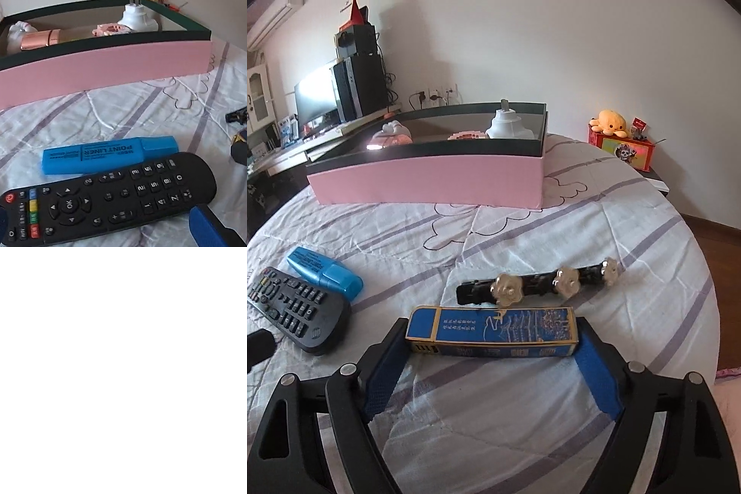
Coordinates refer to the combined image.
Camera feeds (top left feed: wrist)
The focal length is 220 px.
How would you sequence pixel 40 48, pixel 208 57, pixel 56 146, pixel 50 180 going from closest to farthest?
1. pixel 50 180
2. pixel 56 146
3. pixel 40 48
4. pixel 208 57

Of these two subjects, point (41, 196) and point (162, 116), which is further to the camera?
point (162, 116)

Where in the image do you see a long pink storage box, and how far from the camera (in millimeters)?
[95, 75], 230 millimeters

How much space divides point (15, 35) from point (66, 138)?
0.649 ft

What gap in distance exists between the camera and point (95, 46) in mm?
210

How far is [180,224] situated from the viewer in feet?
0.412

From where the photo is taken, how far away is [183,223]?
0.126 meters

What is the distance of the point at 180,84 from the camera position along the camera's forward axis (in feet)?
0.809

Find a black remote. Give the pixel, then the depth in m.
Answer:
(105, 199), 0.127 m

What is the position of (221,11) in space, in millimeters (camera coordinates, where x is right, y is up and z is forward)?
(826, 928, 1509)

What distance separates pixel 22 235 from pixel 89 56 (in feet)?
0.569

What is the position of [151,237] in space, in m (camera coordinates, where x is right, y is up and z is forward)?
(0.019, -0.068, 0.119)

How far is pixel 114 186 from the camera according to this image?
0.442 ft

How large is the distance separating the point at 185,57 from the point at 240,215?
7.33 inches

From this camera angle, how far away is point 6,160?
162 mm

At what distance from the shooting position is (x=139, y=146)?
0.160 m

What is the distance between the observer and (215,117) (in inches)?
8.05

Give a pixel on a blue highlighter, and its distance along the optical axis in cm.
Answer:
(109, 153), 15.5 cm

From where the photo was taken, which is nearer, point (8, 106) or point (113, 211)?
point (113, 211)

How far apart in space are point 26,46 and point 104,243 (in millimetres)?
248
